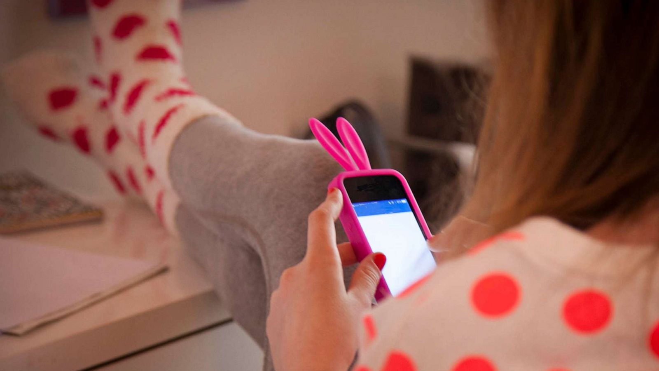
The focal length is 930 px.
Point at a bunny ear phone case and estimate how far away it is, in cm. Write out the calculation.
Position in the image: (377, 211)
Endpoints: (316, 119), (414, 281)
Size in pixels = √((414 − 316)² + (281 − 119)²) = 189 px
True size ≈ 16.4 cm
Distance from the camera = focal length × true size ÷ size in pixels = 930 × 16.4 ÷ 189 = 80.7 cm
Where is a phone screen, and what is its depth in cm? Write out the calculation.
Position in the image: (391, 229)
Endpoints: (365, 176), (416, 280)
Size in pixels = √((416 − 365)² + (280 − 176)²) = 116 px
True size ≈ 10.0 cm
Distance from the camera = focal length × true size ÷ size in pixels = 930 × 10.0 ÷ 116 = 80.2 cm
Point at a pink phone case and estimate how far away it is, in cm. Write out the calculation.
Position in the image: (355, 170)
Endpoints: (337, 120), (391, 294)
Size in pixels = √((391 − 337)² + (294 − 120)²) = 182 px
True size ≈ 15.8 cm
Distance from the camera = focal length × true size ÷ size in pixels = 930 × 15.8 ÷ 182 = 80.7 cm
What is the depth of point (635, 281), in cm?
54.5
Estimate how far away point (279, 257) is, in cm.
85.4
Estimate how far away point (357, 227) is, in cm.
78.1
